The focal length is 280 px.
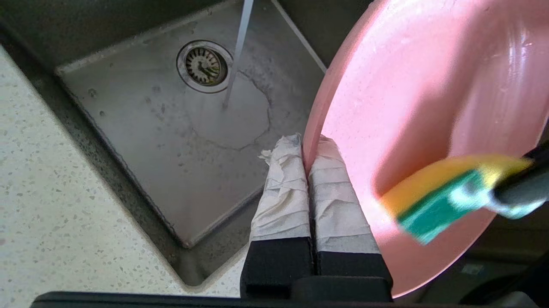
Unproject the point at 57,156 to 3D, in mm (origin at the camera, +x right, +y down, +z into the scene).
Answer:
(-210, -2, 266)

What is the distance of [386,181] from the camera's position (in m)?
0.182

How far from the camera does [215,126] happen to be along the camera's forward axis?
560 mm

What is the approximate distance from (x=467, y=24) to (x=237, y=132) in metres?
0.459

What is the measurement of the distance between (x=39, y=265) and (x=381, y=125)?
0.991 feet

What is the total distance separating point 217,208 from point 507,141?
431mm

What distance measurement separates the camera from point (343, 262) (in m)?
0.077

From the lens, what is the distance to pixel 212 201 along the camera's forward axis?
20.20 inches

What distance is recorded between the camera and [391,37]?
0.451 feet

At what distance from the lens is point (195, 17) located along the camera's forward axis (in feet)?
1.966

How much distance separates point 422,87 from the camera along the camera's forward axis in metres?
0.165

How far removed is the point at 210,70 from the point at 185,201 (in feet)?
0.920

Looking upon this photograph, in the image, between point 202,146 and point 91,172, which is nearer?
point 91,172

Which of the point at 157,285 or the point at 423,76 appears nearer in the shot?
the point at 423,76

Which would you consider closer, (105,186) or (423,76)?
(423,76)

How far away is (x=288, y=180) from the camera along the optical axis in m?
0.102

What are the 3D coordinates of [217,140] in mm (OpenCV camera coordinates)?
(-116, -35, 553)
